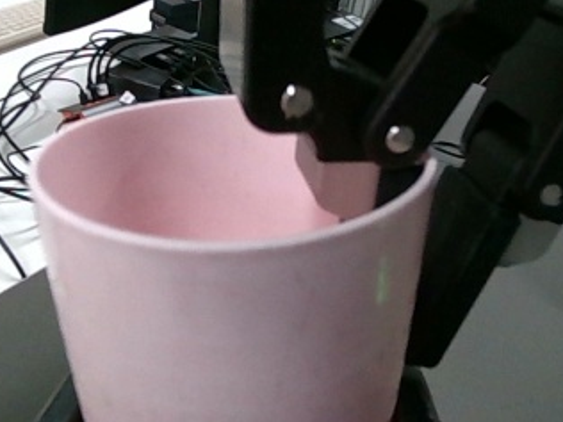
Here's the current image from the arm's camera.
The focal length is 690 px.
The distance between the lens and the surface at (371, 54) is 5.4 inches.
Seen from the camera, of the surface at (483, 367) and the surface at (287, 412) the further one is the surface at (483, 367).
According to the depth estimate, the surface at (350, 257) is 3.8 inches from the camera.
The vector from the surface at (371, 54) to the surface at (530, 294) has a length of 29.0 inches.
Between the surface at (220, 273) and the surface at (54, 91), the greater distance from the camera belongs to the surface at (54, 91).
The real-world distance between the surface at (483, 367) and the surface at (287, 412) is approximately 25.1 inches.
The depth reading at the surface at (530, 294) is 31.8 inches.
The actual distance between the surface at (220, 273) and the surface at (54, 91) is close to 39.4 inches.
